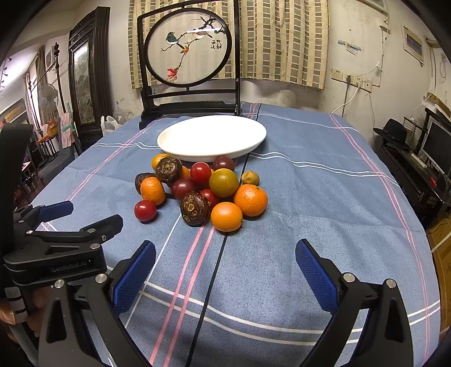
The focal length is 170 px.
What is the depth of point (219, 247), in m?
0.201
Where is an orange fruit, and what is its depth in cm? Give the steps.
Location: (251, 199)
Edge pixels: (240, 186), (261, 212)
Span in pixels = √((261 - 240)² + (212 - 186)²) = 33 px
Physical span ≈ 4.4 cm
Depth = focal length · physical span / span in pixels = 170 · 4.4 / 33 = 22.7 cm
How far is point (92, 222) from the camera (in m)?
0.225
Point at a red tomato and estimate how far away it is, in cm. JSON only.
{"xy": [144, 209], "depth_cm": 21.7}
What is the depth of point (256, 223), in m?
0.225
